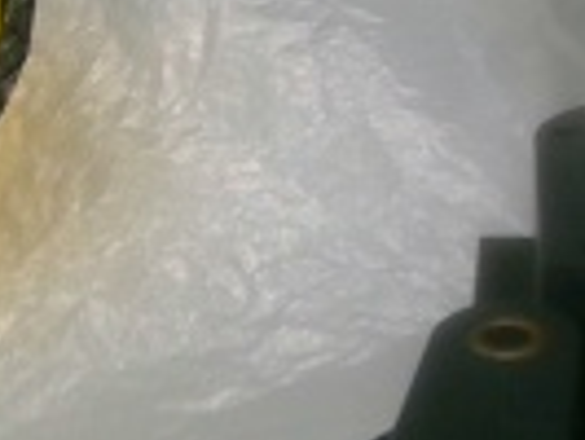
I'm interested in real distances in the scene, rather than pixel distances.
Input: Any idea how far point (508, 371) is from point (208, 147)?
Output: 9.7 centimeters
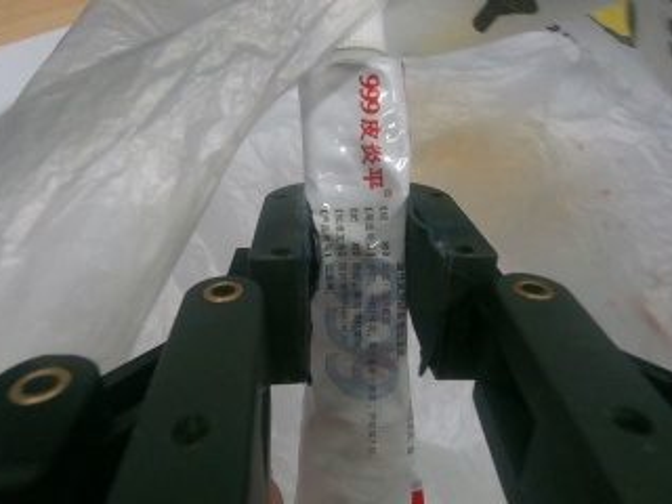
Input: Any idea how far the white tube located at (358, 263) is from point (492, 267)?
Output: 3.0 centimeters
